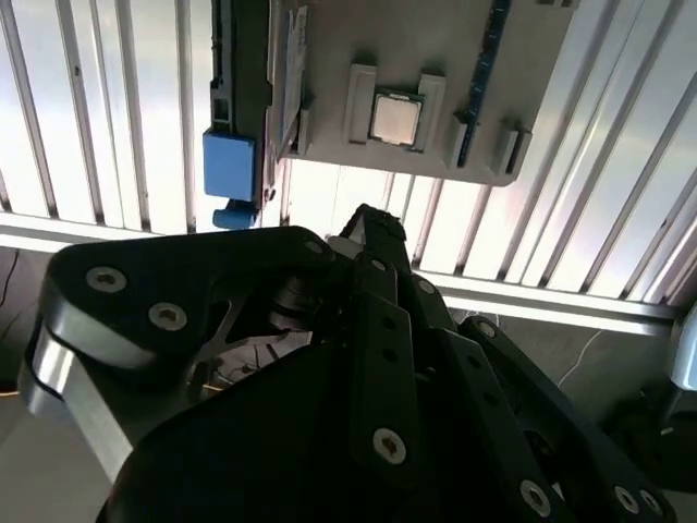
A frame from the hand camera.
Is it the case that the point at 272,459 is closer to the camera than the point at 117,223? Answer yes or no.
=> Yes
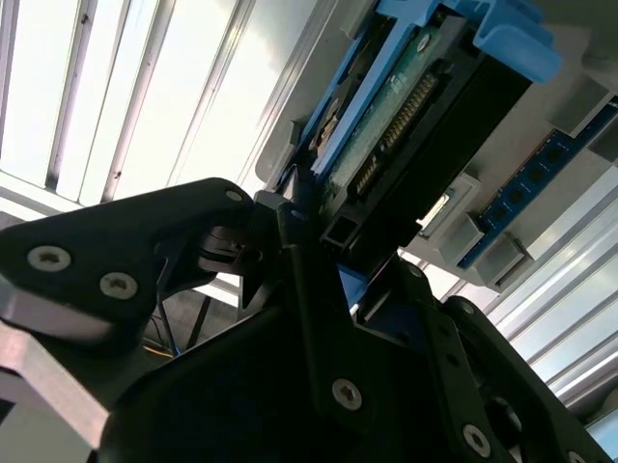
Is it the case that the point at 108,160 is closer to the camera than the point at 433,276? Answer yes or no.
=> Yes
